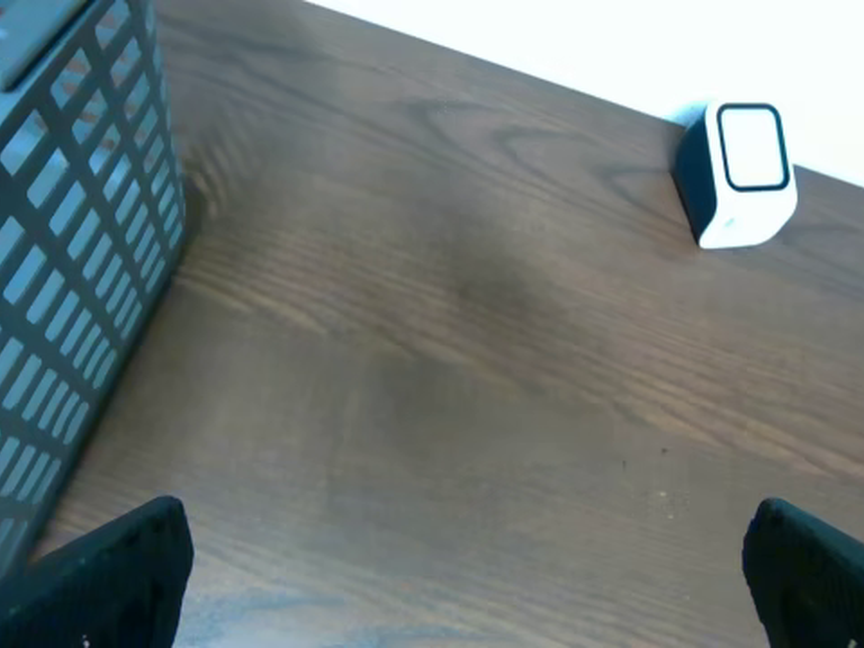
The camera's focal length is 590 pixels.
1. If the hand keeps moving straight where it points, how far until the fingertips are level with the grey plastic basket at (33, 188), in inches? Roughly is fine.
7 inches
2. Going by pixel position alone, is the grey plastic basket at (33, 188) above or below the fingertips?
Above
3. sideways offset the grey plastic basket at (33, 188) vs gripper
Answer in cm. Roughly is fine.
Left 18 centimetres
